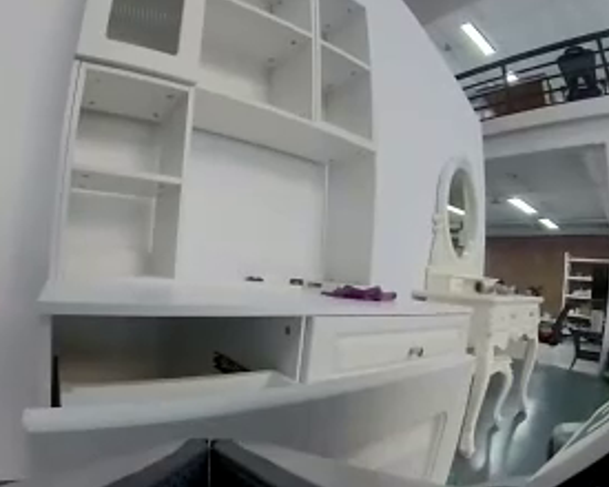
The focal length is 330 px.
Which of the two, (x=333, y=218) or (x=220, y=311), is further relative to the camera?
(x=333, y=218)

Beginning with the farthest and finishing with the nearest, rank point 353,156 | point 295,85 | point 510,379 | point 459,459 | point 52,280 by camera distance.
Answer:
point 510,379 > point 459,459 > point 353,156 > point 295,85 > point 52,280

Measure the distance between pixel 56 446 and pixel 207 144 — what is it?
1.063 metres

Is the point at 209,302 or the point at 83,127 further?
the point at 83,127

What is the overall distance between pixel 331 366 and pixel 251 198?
74.1 cm

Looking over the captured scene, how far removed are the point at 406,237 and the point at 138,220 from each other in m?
1.336

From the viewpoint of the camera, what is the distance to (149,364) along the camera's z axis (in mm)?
838

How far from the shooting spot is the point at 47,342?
28.5cm

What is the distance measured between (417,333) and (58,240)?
2.579 ft

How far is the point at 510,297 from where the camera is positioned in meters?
1.640

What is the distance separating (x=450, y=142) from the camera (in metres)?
2.185

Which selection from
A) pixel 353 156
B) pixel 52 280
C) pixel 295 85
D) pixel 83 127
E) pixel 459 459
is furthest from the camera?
pixel 459 459

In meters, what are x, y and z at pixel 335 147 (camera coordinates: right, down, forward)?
(0.114, -0.336, 1.196)

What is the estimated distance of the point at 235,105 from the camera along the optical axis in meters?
0.885

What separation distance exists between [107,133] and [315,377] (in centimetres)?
85.0

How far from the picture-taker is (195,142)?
1027 millimetres

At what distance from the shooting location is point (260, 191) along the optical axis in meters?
1.183

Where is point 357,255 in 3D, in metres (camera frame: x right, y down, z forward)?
(0.191, 0.042, 1.236)

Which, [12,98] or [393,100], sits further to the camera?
[393,100]

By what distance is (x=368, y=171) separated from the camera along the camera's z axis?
123.8 cm

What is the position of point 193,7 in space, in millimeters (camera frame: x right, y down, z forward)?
(-251, -631, 764)

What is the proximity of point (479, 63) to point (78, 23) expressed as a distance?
595.7 cm

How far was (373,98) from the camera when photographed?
1232 millimetres
